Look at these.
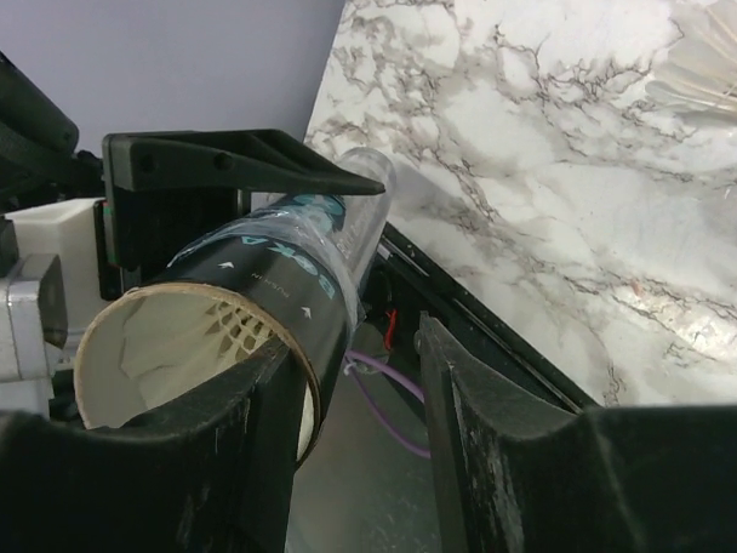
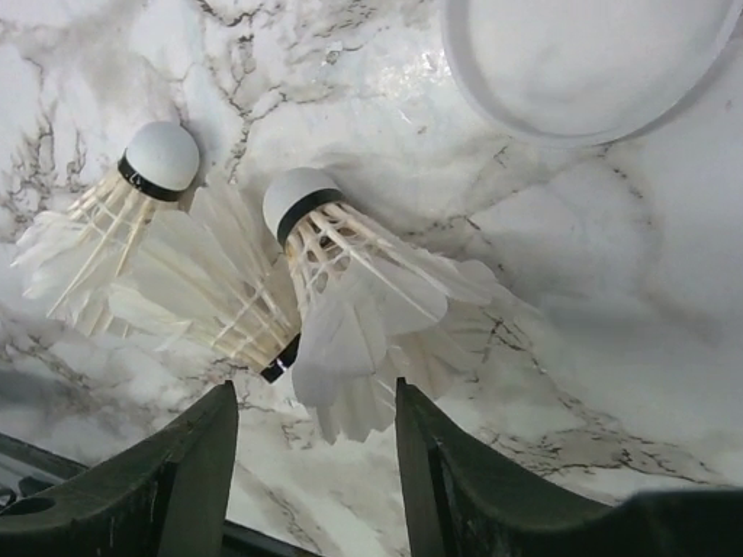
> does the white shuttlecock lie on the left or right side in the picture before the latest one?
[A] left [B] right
[B] right
